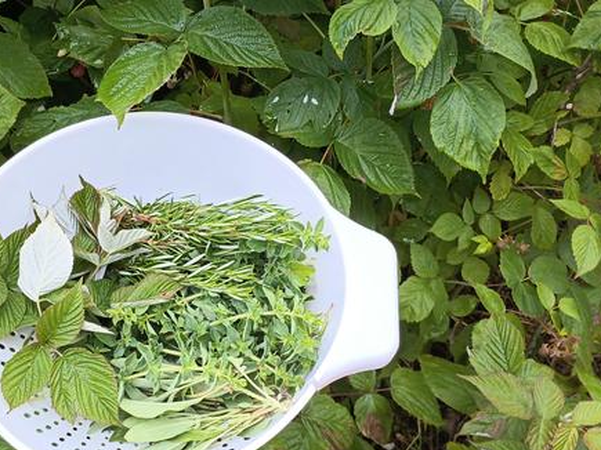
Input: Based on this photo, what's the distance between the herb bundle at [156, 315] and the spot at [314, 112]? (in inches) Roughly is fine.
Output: About 7 inches.
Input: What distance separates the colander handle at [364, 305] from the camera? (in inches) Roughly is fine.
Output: About 29 inches.
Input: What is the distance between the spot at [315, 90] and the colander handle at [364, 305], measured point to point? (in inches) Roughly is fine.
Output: About 7 inches.
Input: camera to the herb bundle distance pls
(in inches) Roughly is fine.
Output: About 31 inches.
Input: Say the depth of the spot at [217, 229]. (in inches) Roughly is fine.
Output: About 32 inches.
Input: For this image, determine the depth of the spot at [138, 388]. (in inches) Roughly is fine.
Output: About 31 inches.
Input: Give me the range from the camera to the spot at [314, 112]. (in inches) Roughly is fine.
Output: About 32 inches.
